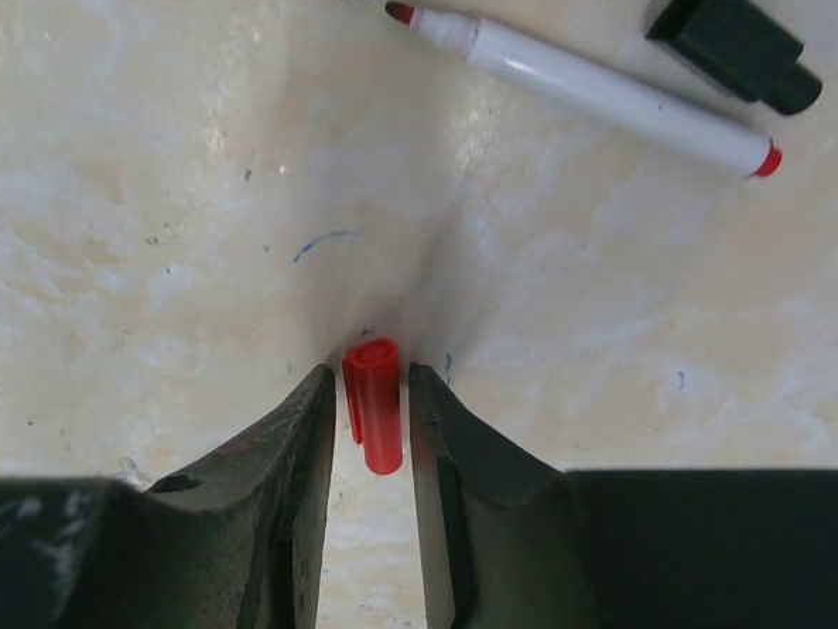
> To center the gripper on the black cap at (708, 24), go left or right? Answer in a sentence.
From the hand's current position, the black cap at (708, 24) is to the right.
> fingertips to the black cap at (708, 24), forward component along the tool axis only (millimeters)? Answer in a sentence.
Moving straight along its axis, the tool tip reaches the level of the black cap at (708, 24) after 21 mm.
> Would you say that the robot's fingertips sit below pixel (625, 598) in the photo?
No.
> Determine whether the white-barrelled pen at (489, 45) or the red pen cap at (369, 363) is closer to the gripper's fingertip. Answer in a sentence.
The fingertips lie closer to one of the white-barrelled pen and the red pen cap at (369, 363): the red pen cap.
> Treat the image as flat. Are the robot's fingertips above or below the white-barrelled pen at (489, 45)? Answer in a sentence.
The robot's fingertips appear below the white-barrelled pen at (489, 45) in the image.
